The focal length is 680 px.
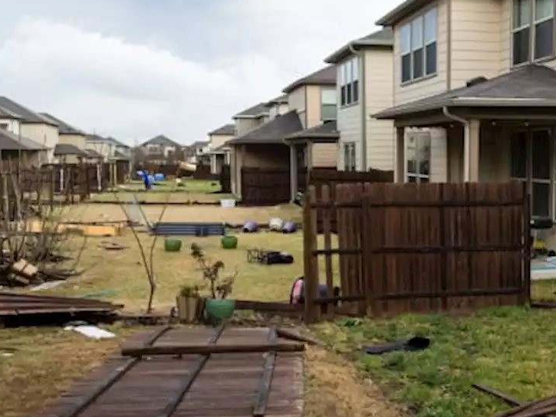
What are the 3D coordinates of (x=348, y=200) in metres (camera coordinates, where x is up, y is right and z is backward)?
(0.10, 0.92, -8.76)

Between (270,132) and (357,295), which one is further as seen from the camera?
(270,132)

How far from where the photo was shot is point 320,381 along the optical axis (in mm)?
6176

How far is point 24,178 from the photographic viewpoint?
73.0 feet

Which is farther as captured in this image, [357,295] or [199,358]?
[357,295]

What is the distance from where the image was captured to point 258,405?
213 inches

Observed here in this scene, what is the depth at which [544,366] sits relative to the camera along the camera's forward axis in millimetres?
6301

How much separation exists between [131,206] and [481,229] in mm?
23139

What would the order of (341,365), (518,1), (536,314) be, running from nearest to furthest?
(341,365) → (536,314) → (518,1)

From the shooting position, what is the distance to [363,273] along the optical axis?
29.1 feet

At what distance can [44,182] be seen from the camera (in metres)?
23.7

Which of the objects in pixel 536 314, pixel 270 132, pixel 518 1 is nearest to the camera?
pixel 536 314

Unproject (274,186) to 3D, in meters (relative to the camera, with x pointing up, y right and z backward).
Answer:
(1.01, -0.14, -31.45)

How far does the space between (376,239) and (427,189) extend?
38.1 inches

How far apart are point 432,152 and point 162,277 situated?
297 inches

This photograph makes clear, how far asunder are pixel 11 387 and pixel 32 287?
20.0ft

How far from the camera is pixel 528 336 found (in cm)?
750

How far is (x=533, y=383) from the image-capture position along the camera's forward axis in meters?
5.82

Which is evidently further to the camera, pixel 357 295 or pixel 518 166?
pixel 518 166

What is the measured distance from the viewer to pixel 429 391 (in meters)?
5.77

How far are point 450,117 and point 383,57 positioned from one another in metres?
11.1

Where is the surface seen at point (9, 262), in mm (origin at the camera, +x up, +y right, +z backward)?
(-925, -4583, -12255)

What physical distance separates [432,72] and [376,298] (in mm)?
8790
